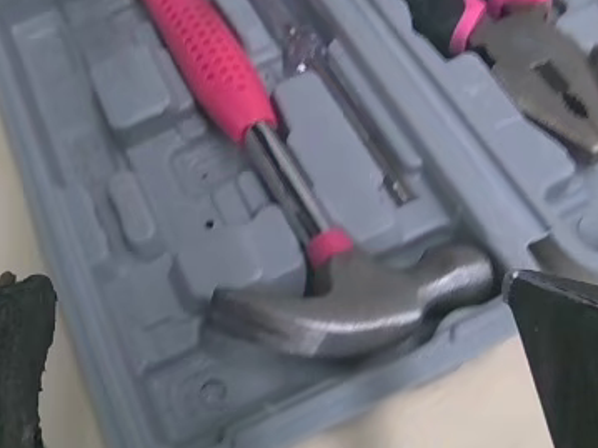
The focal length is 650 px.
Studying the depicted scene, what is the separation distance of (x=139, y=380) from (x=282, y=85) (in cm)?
10.4

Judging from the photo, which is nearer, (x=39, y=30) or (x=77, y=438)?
(x=77, y=438)

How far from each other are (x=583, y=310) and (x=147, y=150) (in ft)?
0.548

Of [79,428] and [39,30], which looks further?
[39,30]

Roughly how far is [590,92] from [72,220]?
0.537 ft

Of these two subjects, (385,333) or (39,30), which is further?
(39,30)

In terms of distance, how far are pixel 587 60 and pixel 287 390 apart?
0.138 m

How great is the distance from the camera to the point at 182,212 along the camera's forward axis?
21.3 centimetres

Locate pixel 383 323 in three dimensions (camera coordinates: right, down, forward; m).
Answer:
(0.023, 0.028, 0.184)

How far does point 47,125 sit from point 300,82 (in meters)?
0.092

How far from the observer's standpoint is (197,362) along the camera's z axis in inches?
7.51

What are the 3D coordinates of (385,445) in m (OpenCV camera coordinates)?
(0.024, 0.064, 0.191)

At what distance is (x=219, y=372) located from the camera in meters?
0.191

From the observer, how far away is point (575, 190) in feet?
0.694

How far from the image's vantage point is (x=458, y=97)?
0.203 metres

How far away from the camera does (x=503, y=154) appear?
0.643 ft

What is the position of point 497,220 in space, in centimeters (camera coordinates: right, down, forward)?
(5.5, -0.1, 19.1)

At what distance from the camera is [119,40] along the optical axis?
0.796ft

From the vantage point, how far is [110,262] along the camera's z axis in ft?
0.648

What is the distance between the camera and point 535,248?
19.9 centimetres

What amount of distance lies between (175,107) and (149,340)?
0.262 ft
